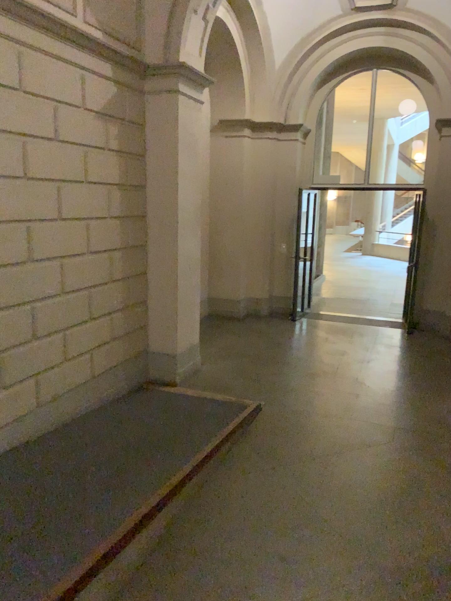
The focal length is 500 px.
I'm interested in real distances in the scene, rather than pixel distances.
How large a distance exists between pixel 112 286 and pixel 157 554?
2.43 metres

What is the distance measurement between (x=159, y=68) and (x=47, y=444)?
3.36m

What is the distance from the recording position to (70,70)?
3.71 meters

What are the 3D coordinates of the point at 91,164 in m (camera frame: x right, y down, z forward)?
(-1.09, -1.09, 4.04)

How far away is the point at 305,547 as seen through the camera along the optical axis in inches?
111

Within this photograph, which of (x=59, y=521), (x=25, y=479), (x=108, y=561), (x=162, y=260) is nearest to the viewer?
(x=108, y=561)

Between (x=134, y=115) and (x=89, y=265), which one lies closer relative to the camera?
(x=89, y=265)

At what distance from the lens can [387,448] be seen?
397 cm

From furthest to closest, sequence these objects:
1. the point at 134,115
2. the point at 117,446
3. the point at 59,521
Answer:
the point at 134,115
the point at 117,446
the point at 59,521

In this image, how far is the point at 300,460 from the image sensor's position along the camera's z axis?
3756 millimetres

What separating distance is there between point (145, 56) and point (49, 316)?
2.51 meters

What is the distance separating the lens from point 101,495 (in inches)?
114

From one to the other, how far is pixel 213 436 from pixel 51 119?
260 cm

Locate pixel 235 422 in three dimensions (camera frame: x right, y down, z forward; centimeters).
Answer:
(7, 102, 411)

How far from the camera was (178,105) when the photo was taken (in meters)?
4.78

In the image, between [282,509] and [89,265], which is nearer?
[282,509]

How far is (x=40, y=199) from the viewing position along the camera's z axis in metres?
3.50

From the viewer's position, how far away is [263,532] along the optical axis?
115 inches

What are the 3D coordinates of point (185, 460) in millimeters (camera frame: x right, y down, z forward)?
(-276, 1090, 3373)

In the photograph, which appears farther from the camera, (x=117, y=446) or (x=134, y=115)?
(x=134, y=115)

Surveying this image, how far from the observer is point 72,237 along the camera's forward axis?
389 centimetres

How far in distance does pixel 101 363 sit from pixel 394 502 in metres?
2.62

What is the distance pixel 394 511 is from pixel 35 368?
8.65 feet
